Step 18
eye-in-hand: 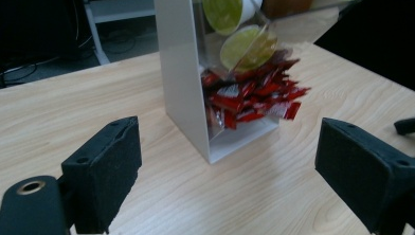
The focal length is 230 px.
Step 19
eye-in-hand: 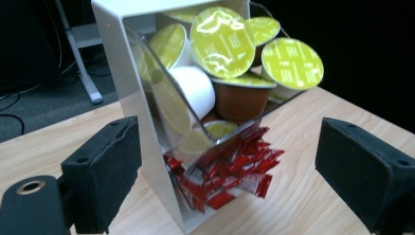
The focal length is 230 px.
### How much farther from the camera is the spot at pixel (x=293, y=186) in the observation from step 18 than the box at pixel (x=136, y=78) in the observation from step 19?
100 mm

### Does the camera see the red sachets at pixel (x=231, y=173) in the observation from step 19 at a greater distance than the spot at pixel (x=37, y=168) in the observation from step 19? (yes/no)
no

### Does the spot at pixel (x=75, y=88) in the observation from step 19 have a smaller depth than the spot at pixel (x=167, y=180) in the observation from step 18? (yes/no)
no

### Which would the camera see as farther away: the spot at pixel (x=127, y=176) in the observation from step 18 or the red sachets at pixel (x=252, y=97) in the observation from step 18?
the red sachets at pixel (x=252, y=97) in the observation from step 18

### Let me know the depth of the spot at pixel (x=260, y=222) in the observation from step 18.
256 mm

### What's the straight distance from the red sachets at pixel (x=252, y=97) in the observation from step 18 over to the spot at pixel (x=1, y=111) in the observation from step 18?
390 mm

